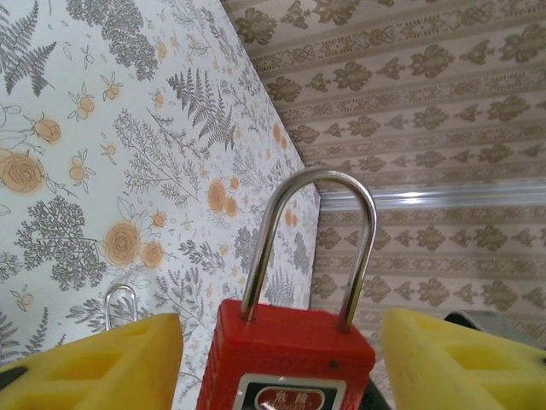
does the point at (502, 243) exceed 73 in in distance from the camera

nope

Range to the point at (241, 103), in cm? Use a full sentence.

In this image, the depth of the point at (241, 103) is roughly 54.8 cm.

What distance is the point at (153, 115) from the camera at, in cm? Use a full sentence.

The camera sees the point at (153, 115) at a depth of 35.9 cm.

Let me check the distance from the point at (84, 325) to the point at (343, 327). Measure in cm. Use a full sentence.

Measured in 3D, the distance from the point at (84, 325) to the point at (343, 327) is 26.7 cm.

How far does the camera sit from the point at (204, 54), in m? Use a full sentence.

The distance between the lens and the point at (204, 54) is 0.452 m.

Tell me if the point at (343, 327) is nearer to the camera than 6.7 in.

yep

